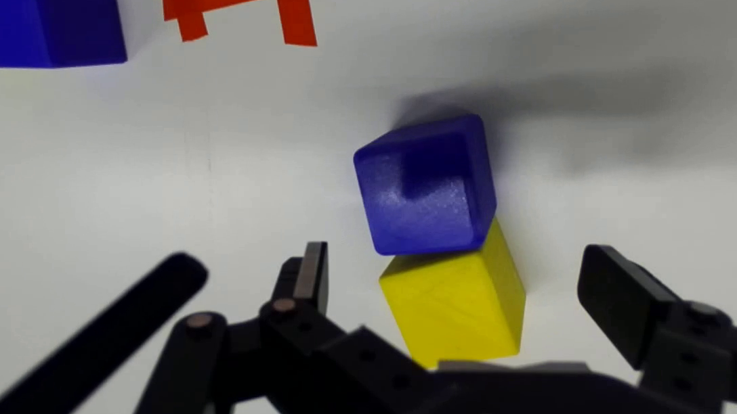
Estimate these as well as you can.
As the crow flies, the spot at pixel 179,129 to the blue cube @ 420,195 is 17.7 cm.
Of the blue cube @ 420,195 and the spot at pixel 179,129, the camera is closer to the blue cube @ 420,195.
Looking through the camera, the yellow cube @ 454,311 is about 20.2 cm away.
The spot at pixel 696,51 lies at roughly 18.2 cm from the camera.
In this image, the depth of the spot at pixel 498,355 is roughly 20.2 cm.
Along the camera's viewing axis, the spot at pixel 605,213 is 21.5 cm out.
